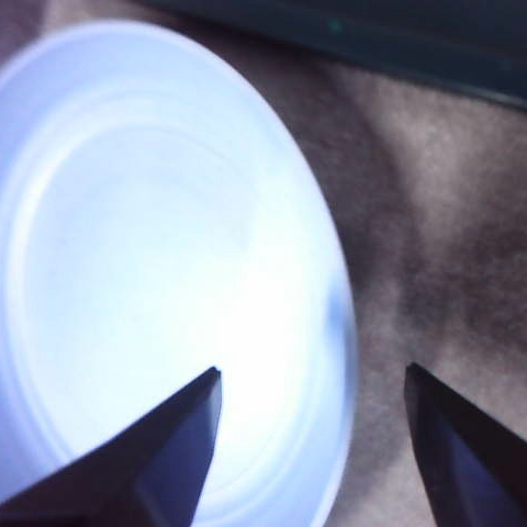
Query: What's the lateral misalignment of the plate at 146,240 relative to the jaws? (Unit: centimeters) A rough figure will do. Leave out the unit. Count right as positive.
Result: -6
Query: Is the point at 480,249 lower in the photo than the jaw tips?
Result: no
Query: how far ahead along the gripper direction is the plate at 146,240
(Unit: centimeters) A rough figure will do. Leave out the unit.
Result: 7
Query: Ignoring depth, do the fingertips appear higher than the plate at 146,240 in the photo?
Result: no
